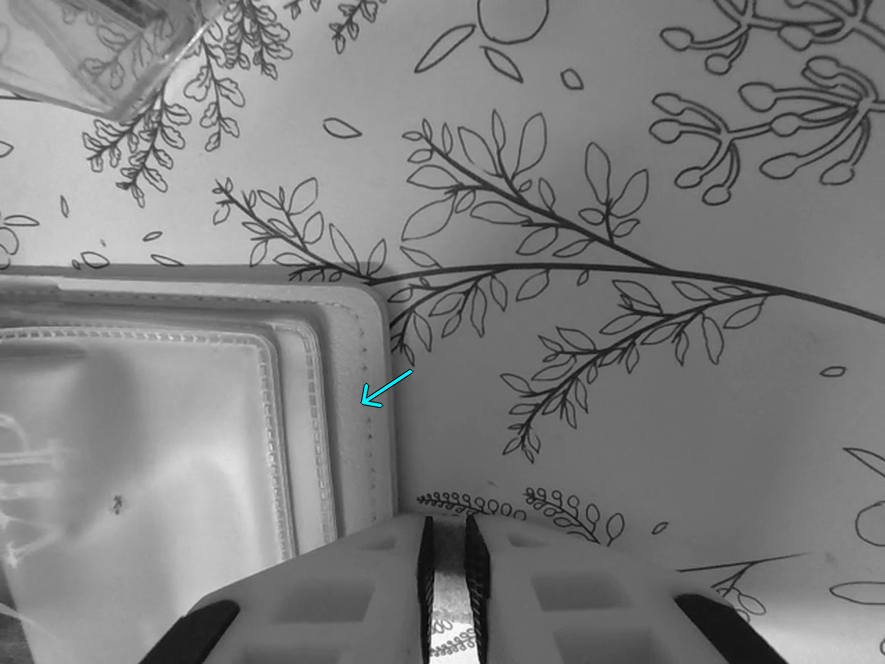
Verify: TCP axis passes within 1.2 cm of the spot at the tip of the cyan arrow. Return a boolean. false
